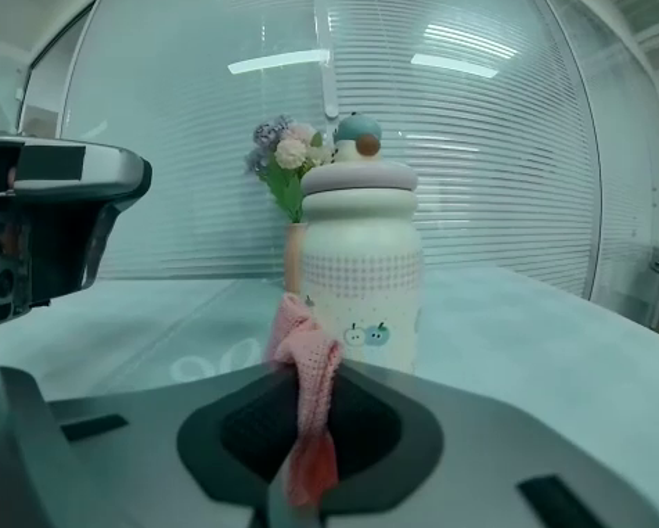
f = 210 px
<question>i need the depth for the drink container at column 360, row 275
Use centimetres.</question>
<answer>9.5 cm</answer>
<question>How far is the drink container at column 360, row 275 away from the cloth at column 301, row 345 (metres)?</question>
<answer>0.044 m</answer>
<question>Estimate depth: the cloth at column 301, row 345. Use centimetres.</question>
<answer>9.6 cm</answer>
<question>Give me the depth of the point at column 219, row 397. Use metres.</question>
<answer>0.062 m</answer>
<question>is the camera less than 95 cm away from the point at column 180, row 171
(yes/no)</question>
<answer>yes</answer>
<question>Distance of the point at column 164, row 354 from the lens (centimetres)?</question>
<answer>19.4 cm</answer>
